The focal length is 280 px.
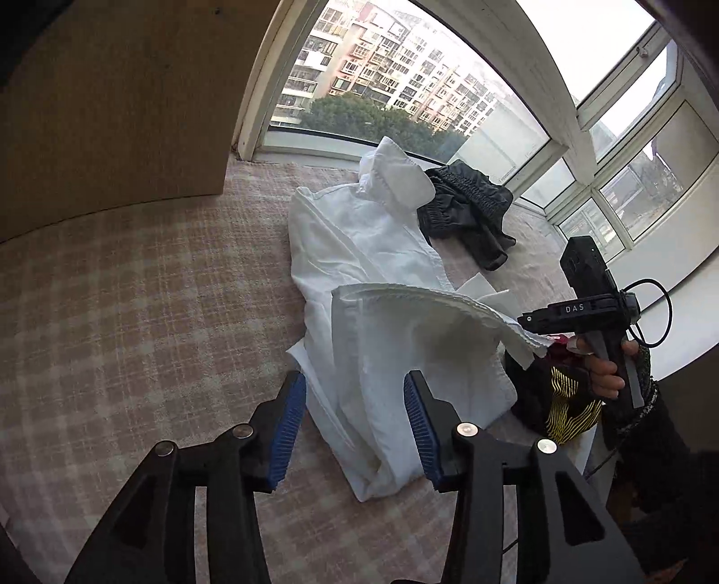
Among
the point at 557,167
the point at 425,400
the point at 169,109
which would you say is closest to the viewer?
the point at 425,400

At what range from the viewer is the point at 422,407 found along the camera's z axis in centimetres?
9.1

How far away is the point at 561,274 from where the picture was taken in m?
0.784

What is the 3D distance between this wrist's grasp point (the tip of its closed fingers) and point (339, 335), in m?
0.045

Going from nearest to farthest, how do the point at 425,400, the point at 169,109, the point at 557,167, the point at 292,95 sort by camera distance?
the point at 425,400
the point at 169,109
the point at 292,95
the point at 557,167

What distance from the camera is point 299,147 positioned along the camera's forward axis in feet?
1.134

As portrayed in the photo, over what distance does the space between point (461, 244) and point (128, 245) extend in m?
0.483

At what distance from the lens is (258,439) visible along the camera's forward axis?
7.3cm

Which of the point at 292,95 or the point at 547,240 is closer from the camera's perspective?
the point at 292,95

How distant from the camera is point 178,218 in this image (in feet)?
0.730

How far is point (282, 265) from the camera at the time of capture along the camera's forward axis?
257 millimetres

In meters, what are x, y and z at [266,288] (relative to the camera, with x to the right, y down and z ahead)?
(-0.081, -0.014, 0.237)

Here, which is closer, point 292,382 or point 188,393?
point 292,382

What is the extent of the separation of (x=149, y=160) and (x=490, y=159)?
0.781 m

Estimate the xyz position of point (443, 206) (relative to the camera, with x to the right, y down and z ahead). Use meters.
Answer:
(0.149, -0.166, 0.433)

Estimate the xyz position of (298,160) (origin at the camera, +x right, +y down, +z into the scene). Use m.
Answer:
(-0.083, -0.206, 0.352)

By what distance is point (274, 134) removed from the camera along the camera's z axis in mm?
328

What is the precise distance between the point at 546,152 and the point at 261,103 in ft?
2.852

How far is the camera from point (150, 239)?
0.201m

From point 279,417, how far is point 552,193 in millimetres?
1526

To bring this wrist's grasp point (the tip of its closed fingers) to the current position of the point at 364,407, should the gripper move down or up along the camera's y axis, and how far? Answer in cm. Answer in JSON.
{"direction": "down", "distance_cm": 3.0}

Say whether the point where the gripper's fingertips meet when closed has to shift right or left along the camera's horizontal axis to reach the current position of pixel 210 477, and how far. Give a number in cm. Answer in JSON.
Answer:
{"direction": "left", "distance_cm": 3.8}

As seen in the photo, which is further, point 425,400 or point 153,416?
point 153,416

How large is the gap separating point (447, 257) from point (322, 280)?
0.810 feet

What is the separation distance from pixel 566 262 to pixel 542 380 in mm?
163

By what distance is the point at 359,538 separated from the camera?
16.5cm

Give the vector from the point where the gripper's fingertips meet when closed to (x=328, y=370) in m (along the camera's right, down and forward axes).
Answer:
(-0.019, 0.012, 0.057)
